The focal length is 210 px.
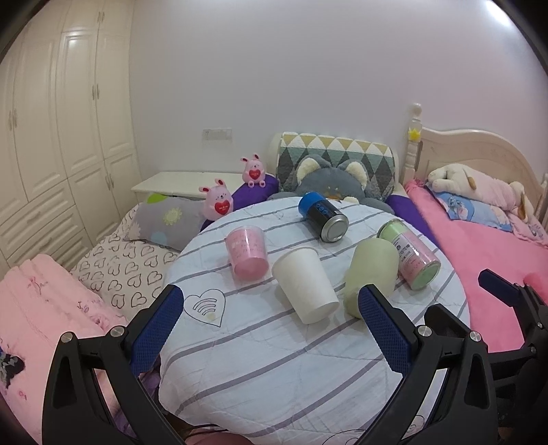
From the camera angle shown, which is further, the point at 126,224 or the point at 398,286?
the point at 126,224

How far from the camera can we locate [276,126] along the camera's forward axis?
124.1 centimetres

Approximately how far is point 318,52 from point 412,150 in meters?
0.808

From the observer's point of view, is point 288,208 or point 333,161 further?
point 333,161

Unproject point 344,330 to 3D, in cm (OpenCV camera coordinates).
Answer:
(9.9, 13.9, 24.0)

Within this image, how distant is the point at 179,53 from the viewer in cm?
108.3

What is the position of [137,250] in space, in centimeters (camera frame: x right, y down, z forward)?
(-75.6, 14.3, 103.7)

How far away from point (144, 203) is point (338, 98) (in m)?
1.374

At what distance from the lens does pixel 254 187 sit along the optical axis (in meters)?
1.006

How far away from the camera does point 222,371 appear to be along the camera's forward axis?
0.639 ft

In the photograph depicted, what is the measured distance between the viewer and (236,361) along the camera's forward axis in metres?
0.207

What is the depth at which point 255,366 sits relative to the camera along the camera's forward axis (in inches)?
7.97

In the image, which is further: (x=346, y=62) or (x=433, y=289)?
(x=346, y=62)

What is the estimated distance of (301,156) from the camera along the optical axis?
3.601 ft

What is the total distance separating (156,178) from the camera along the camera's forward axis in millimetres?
1548

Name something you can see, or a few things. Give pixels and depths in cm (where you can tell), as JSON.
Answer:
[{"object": "white wardrobe", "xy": [62, 137]}, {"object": "blue-and-black can", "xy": [323, 216], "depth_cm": 39.2}, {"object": "white paper cup", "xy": [305, 284], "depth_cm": 24.9}, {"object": "pink cup", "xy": [248, 253], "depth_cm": 30.6}, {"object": "round table", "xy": [274, 369], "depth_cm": 20.0}, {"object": "pink-and-green can", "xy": [410, 254], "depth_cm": 28.4}]

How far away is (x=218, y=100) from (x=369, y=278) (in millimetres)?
1441

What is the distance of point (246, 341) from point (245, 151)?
1.342 meters
